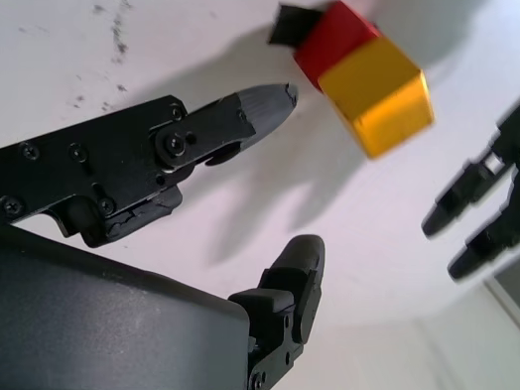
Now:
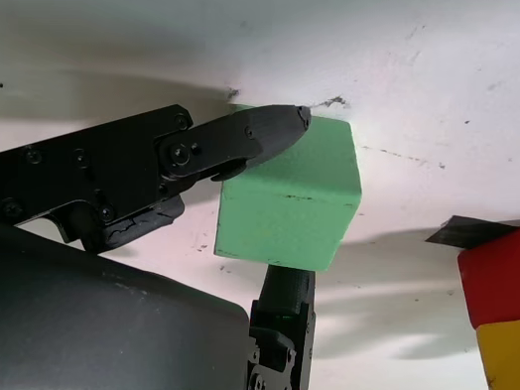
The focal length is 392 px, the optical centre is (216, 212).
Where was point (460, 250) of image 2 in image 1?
[292, 51]
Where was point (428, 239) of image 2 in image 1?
[269, 41]
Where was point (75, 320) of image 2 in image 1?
on the gripper
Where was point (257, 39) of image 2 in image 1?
out of view
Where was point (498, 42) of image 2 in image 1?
out of view
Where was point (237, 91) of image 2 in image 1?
out of view
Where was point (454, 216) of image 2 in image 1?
[280, 5]
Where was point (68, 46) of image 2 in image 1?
out of view
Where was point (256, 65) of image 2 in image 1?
out of view
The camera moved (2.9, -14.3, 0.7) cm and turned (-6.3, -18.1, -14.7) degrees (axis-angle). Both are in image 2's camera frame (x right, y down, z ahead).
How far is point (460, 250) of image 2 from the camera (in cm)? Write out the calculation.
In image 1: (292, 51)
Lens distortion: small
Without the rotation = (292, 51) rotated by (6.3, 18.1, 14.7) degrees = (497, 18)
Shift in y = 18 − 250 = -232 px
Pixels from centre = 18 − 212 = -194 px
Depth = (focal length × move down − pixels from centre × move ahead) ÷ shift = (392 × (-14.3) − (-194) × 0.7) ÷ (-232) = (-5605.6 − (-135.8)) ÷ (-232) = -5469.8 ÷ (-232) = 23.6 cm
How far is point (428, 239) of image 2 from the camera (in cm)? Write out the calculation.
In image 1: (269, 41)
Lens distortion: small
Without the rotation = (269, 41) rotated by (6.3, 18.1, 14.7) degrees = (470, 2)
Shift in y = 2 − 239 = -237 px
Pixels from centre = 2 − 212 = -210 px
Depth = (focal length × move down − pixels from centre × move ahead) ÷ shift = (392 × (-14.3) − (-210) × 0.7) ÷ (-237) = (-5605.6 − (-147)) ÷ (-237) = -5458.6 ÷ (-237) = 23.0 cm
